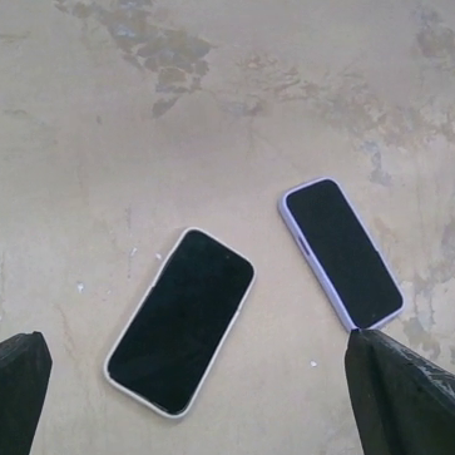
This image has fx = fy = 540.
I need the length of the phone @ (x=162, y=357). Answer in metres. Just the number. 0.149
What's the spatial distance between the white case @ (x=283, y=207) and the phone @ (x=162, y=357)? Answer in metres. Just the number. 0.185
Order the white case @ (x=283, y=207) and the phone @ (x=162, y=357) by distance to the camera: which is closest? phone
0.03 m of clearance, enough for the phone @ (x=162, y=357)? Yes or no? No
